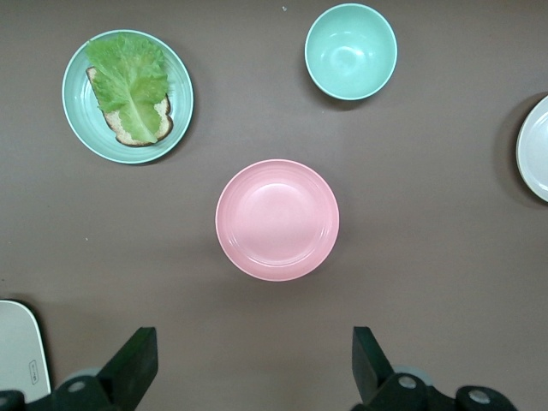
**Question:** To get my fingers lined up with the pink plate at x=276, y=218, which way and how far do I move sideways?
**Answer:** Right: 10 millimetres

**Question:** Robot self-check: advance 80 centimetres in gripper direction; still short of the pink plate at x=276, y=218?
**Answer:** Nope

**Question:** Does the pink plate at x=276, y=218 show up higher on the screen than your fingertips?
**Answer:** Yep

